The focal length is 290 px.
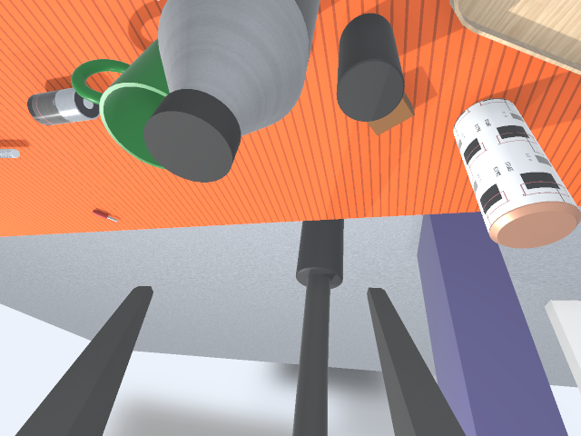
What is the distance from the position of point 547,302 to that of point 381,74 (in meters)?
2.454

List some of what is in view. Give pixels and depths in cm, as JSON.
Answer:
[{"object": "bottle", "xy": [226, 78], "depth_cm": 10.4}, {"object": "battery", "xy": [61, 107], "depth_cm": 30.1}, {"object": "cylinder", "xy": [369, 69], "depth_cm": 18.6}, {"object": "plug", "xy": [103, 215], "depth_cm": 49.9}, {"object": "can", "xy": [513, 177], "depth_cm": 21.0}]

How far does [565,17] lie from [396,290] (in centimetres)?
202.1

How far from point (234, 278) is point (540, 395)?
5.939 feet

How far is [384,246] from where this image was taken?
1.651 meters

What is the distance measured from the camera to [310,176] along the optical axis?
377mm

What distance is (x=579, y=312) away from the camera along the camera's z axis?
1.802 metres

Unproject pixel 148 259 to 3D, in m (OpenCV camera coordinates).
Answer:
(-1.047, 0.304, 2.159)

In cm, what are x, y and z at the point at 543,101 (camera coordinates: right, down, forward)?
(23.0, -10.6, 26.7)

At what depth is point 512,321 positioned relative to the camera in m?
0.926

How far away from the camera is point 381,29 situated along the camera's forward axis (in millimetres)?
212

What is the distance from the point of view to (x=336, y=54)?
10.14 inches

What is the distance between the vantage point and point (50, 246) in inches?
86.52

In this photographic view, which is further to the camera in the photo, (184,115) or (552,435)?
(552,435)

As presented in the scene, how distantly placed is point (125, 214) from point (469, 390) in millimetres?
1004

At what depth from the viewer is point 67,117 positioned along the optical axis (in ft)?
1.014

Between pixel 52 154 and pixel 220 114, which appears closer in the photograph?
pixel 220 114

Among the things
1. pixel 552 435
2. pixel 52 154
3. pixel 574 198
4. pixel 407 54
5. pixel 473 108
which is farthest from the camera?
pixel 552 435
